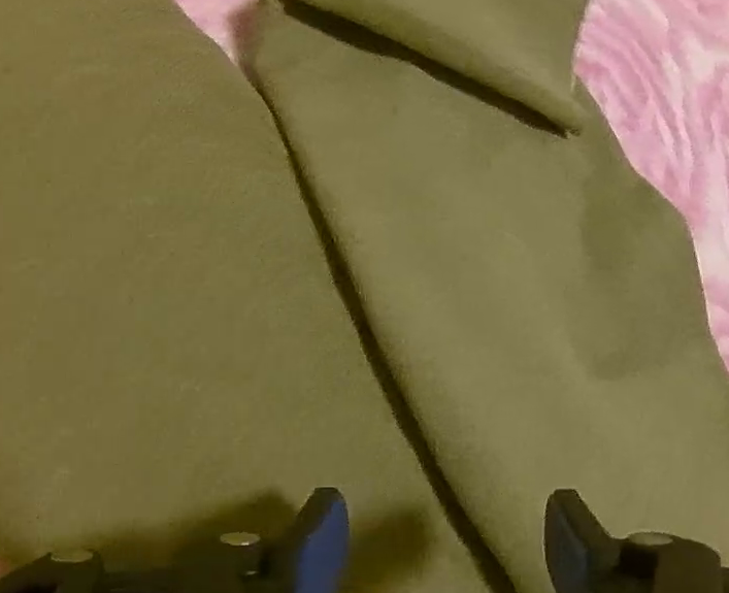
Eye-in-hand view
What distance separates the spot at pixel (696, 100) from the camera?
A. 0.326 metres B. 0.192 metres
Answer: A.
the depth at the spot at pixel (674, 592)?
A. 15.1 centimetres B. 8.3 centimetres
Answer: B.
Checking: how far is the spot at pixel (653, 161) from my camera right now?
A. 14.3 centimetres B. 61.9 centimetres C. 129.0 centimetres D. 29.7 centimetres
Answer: D.
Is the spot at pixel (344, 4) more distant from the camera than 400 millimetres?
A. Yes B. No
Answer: B.
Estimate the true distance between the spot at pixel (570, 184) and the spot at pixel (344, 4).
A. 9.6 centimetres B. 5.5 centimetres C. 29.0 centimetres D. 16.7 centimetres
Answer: A.
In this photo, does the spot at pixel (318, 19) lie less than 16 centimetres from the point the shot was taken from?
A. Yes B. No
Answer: B.
